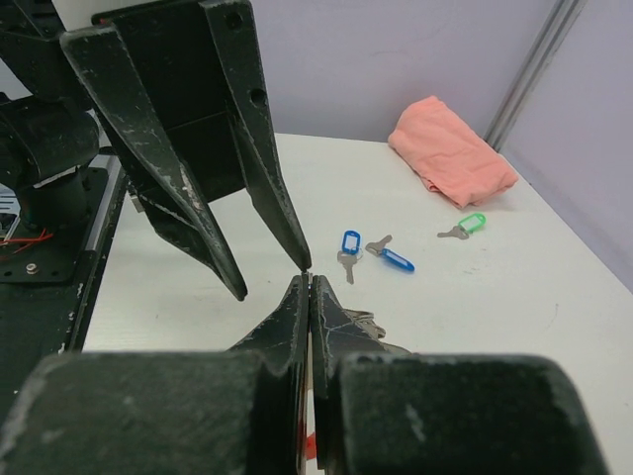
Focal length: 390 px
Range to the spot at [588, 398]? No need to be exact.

~0.40m.

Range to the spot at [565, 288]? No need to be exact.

~0.53m.

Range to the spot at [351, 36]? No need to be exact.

~0.65m.

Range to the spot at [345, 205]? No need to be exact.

~0.57m.

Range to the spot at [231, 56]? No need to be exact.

~0.16m.

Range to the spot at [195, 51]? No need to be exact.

~0.16m.

